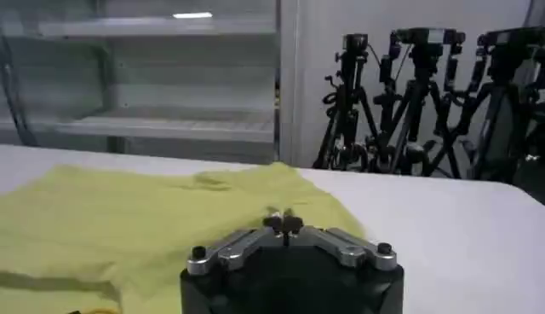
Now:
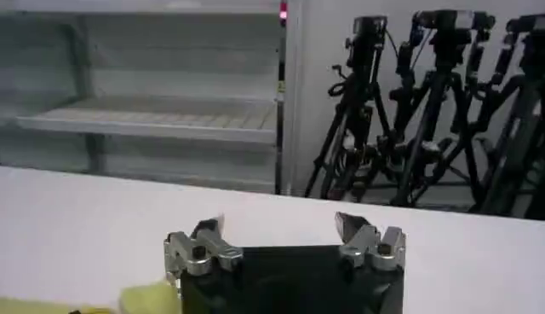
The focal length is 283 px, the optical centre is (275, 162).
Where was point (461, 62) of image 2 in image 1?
[436, 72]
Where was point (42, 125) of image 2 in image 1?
[76, 130]
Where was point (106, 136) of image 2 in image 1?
[128, 140]
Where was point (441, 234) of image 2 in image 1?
[384, 187]
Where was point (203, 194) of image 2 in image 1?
[211, 165]
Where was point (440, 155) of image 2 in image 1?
[425, 155]
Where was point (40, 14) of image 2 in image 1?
[78, 39]
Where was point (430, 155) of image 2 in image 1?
[415, 155]
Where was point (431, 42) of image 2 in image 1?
[410, 55]
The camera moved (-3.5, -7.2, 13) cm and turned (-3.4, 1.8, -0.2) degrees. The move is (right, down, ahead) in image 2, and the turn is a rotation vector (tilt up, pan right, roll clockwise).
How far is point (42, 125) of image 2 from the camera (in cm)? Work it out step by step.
In image 1: (76, 130)
Lens distortion: small
Corrected for the turn = (76, 130) rotated by (3.4, -1.8, 0.2) degrees = (61, 111)
Parallax in x = 61 − 42 = 19 px
Pixels from centre = 61 − 275 = -214 px
Depth = (focal length × move right − pixels from centre × move ahead) / parallax = (283 × (-3.5) − (-214) × 13) / 19 = (-990.5 − (-2782)) / 19 = 1791.5 / 19 = 94.3 cm
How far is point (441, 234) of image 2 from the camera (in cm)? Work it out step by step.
In image 1: (384, 187)
Lens distortion: small
Corrected for the turn = (384, 187) rotated by (3.4, -1.8, 0.2) degrees = (373, 170)
Parallax in x = 373 − 441 = -68 px
Pixels from centre = 373 − 275 = 98 px
Depth = (focal length × move right − pixels from centre × move ahead) / parallax = (283 × (-3.5) − 98 × 13) / (-68) = (-990.5 − 1274) / (-68) = -2264.5 / (-68) = 33.3 cm
